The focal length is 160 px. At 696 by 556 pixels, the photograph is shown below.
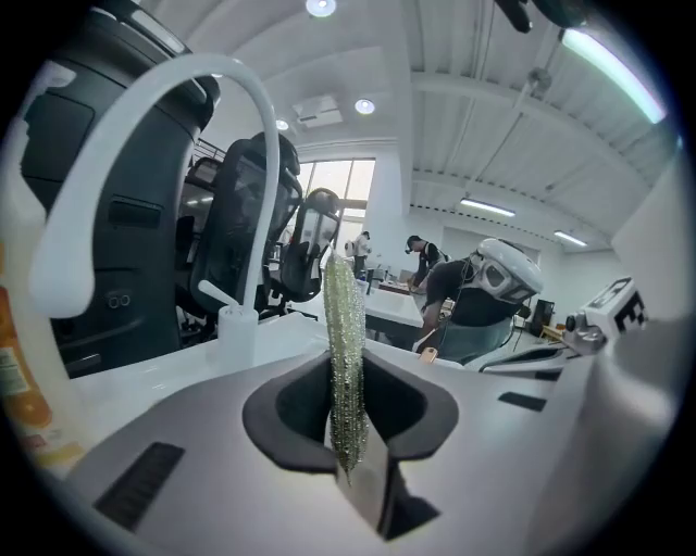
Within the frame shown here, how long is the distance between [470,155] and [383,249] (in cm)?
304.0

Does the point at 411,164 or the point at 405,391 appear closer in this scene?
the point at 405,391

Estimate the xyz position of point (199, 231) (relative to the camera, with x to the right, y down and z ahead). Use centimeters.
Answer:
(-50.4, -14.4, 44.5)

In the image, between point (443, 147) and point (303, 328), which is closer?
point (303, 328)

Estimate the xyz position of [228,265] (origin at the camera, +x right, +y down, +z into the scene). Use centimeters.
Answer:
(-45.6, -3.2, 56.1)

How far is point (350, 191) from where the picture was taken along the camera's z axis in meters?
4.993

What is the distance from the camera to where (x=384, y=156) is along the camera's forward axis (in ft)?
14.077

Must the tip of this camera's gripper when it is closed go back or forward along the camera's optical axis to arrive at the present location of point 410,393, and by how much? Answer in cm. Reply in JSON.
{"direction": "back", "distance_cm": 5.2}

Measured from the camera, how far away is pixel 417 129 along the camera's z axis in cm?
171.5

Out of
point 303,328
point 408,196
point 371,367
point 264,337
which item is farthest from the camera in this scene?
point 408,196

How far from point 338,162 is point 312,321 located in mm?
6022

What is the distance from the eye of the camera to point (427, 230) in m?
4.168

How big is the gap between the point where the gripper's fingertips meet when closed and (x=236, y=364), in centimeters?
20.4

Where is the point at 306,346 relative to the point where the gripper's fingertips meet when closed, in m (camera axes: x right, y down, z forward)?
(-0.099, 0.115, 0.241)

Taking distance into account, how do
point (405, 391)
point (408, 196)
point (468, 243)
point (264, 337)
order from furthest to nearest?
point (468, 243) → point (408, 196) → point (264, 337) → point (405, 391)

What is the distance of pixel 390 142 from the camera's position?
392.4 cm

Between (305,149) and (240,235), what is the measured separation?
592.6 centimetres

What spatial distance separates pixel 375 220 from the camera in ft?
15.016

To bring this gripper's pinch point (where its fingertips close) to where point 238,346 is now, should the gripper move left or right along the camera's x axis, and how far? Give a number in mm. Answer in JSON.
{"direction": "left", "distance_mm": 159}

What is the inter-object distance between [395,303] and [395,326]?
26.7cm

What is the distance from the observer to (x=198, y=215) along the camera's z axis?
0.440m

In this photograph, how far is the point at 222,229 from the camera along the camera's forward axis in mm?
479

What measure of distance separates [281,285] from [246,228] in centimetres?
55.5

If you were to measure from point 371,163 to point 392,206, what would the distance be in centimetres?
172.6

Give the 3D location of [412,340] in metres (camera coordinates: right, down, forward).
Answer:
(0.317, 0.320, 0.718)

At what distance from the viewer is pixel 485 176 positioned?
218.6 centimetres
